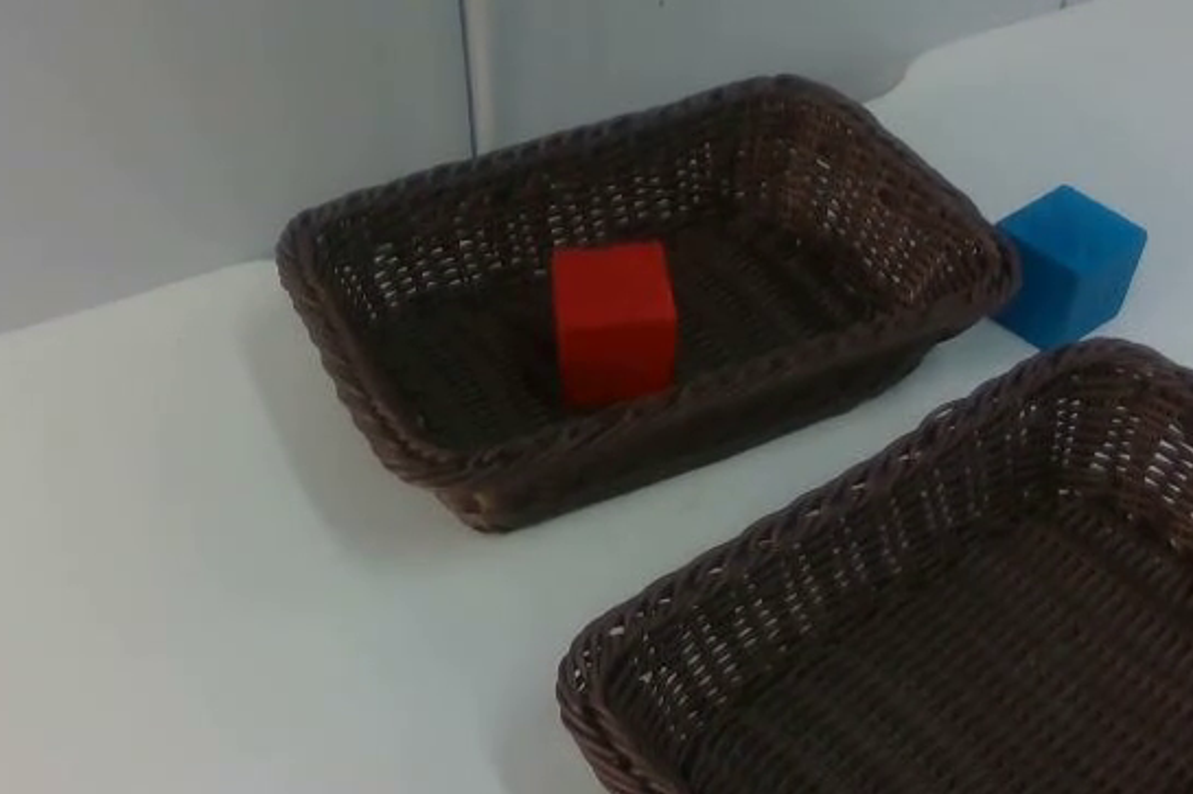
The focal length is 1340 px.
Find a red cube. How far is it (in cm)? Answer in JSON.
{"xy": [614, 300], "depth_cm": 56.9}
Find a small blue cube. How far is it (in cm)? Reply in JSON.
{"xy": [1082, 250], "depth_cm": 61.2}
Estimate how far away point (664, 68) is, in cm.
74.0
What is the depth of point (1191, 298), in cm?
66.2
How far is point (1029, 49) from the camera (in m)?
0.814
